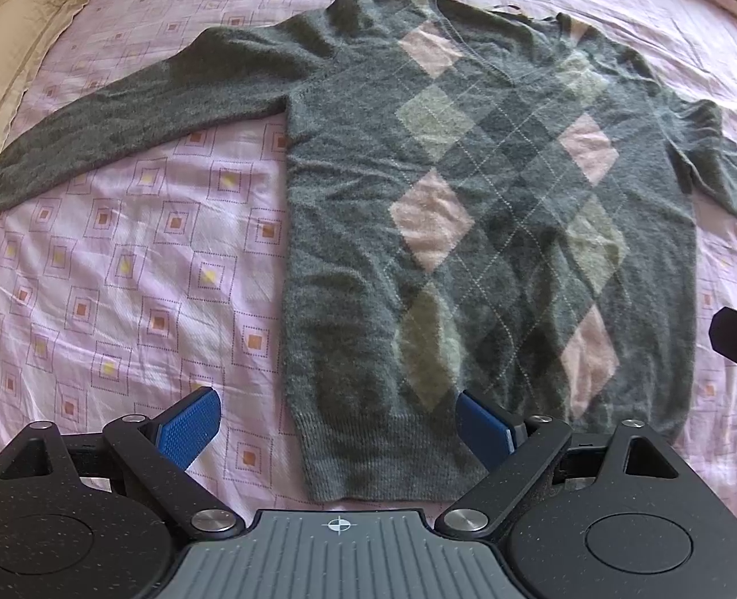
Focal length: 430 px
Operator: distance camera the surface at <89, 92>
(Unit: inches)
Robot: 14.9 inches
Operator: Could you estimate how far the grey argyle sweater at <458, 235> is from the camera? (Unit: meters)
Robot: 0.327 meters
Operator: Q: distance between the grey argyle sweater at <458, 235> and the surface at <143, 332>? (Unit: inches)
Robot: 10.3 inches
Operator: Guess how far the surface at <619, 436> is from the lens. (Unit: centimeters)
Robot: 8.6 centimeters
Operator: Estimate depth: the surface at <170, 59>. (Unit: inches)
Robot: 14.8 inches
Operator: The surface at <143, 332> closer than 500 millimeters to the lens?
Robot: yes
